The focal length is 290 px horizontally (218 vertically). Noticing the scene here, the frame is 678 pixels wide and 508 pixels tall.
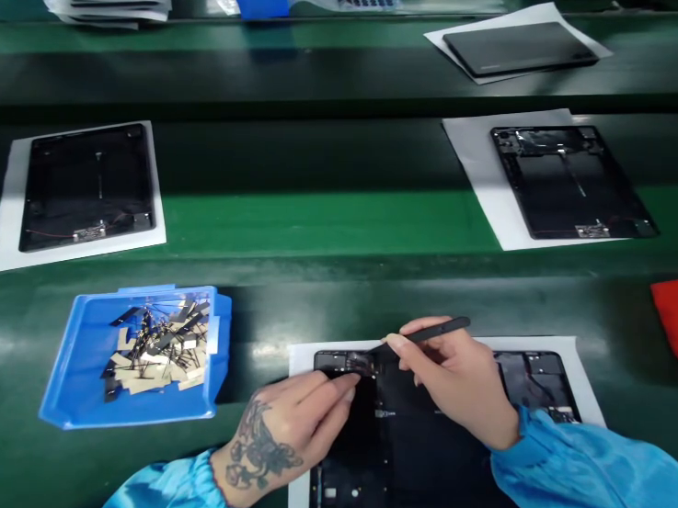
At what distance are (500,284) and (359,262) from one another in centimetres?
16.2

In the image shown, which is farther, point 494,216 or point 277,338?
point 494,216

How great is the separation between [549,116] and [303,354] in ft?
1.852

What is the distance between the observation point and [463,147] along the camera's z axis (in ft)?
1.355

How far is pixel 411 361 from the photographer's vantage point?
25.7 centimetres

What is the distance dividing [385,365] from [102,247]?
37.4cm

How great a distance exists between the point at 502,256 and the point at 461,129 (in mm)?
262

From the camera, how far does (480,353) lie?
241mm

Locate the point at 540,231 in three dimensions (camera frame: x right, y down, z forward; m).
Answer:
(0.253, -0.038, 0.371)

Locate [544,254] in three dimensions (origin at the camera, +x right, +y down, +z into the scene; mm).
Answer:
(245, -1, 355)

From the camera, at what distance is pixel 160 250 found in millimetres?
352

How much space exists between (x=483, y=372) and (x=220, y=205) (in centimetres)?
37.2

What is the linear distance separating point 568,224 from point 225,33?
2.592 ft

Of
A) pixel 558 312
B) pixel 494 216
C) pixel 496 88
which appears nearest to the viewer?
pixel 558 312

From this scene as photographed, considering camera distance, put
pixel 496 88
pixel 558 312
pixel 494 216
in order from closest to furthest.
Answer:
pixel 558 312 → pixel 494 216 → pixel 496 88

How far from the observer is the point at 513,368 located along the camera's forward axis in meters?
0.304

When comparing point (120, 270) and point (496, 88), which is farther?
point (496, 88)

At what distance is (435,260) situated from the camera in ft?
1.138

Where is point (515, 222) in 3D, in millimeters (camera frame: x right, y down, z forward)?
(226, -54, 376)

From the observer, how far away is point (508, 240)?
14.39 inches

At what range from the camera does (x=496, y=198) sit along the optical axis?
0.388 metres

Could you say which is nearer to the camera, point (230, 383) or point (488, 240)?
point (230, 383)

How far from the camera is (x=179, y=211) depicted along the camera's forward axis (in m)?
0.378
